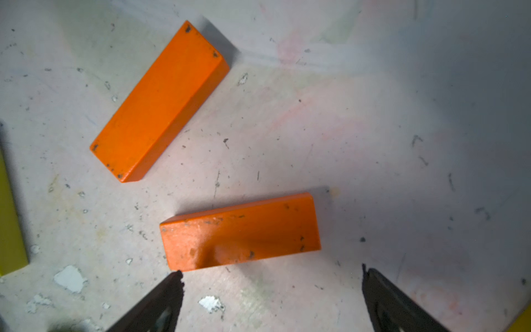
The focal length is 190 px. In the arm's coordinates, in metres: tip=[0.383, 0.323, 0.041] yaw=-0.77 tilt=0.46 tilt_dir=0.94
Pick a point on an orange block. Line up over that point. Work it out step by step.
Orange block: at (183, 76)
Going straight down, the gripper lands at: (271, 255)
Offset right in the image ~ -0.048 m
Offset up in the image ~ 0.098 m
Image right, in the arm's axes = (cos(yaw), sin(yaw)) = (cos(-0.77), sin(-0.77)) = (0.718, -0.696)
Image up, in the arm's axes = (-sin(yaw), cos(yaw)) = (0.696, 0.718)
Move = offset right * image right + offset up * image up = -0.048 * (0.718, -0.696) + 0.098 * (0.696, 0.718) = (0.034, 0.104) m
Goal = tip + move = (0.383, 0.323) + (0.034, 0.104) = (0.417, 0.427) m
Distance to move = sqrt(0.034**2 + 0.104**2) = 0.109 m
Lined up to begin with (within 0.02 m)? 0.109 >= 0.02, so no
